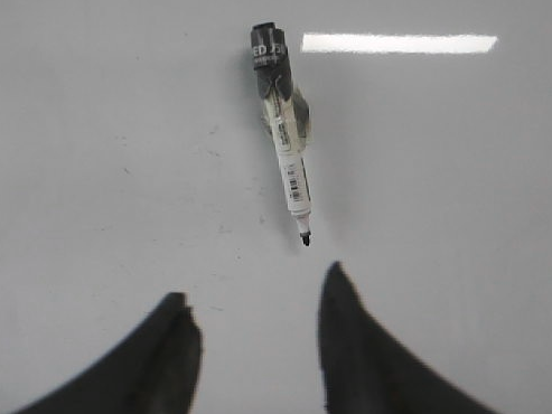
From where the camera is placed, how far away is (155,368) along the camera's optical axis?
10.7 centimetres

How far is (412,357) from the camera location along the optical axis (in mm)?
87

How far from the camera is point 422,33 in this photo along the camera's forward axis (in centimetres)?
33.2

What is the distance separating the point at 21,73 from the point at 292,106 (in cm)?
16.4

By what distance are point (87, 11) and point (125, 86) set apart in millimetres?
47

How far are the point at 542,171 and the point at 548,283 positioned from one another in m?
0.077

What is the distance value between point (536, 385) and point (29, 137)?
0.380m

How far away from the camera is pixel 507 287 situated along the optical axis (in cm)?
37.6

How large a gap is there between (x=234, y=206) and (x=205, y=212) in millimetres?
19

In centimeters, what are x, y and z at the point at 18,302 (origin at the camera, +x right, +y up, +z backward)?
(-17.3, -6.4, -36.9)

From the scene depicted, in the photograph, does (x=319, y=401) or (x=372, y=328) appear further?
(x=319, y=401)

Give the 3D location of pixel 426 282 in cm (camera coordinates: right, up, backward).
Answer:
(10.0, -5.1, -37.3)

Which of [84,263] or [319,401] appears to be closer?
[84,263]

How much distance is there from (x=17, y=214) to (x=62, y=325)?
81 mm

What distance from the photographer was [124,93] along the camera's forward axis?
0.335 metres

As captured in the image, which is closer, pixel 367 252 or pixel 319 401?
pixel 367 252

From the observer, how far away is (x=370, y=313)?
105mm

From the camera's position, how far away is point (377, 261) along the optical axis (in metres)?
0.368

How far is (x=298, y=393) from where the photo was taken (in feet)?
1.289

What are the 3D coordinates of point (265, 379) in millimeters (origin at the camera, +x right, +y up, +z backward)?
(-7, -122, -389)

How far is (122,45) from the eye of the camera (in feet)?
1.076

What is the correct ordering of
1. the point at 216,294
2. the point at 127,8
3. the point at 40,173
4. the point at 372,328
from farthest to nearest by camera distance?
1. the point at 216,294
2. the point at 40,173
3. the point at 127,8
4. the point at 372,328

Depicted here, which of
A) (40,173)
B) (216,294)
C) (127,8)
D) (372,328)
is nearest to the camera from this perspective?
(372,328)
